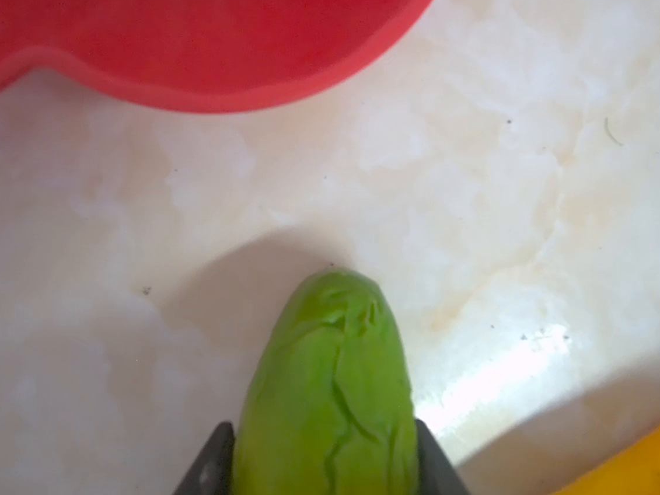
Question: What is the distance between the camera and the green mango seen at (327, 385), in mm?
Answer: 80mm

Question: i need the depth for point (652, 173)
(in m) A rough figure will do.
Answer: 0.13m

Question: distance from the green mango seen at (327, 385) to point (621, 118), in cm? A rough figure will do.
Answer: 13cm

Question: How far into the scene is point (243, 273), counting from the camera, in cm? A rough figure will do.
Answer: 12cm

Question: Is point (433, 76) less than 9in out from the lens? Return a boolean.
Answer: True

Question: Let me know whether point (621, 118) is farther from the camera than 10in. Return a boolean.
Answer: False

